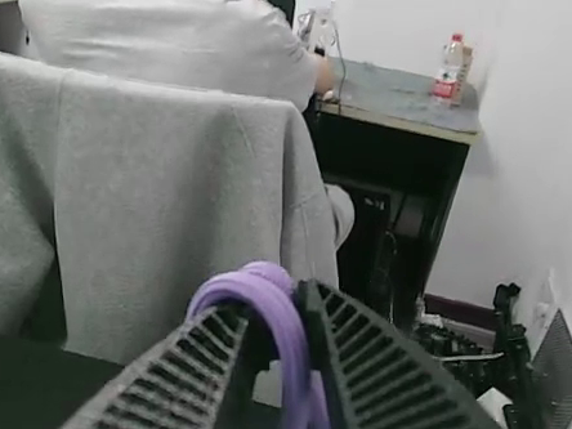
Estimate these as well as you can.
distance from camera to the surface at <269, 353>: 13.1 centimeters.
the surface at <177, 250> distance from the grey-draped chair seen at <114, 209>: 7.8 centimeters.
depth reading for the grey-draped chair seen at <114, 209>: 61.1 centimeters.
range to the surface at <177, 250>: 63.6 centimeters.
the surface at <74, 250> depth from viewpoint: 63.0 centimeters.
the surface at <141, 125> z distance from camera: 58.4 centimeters.
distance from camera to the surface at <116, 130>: 58.7 centimeters.
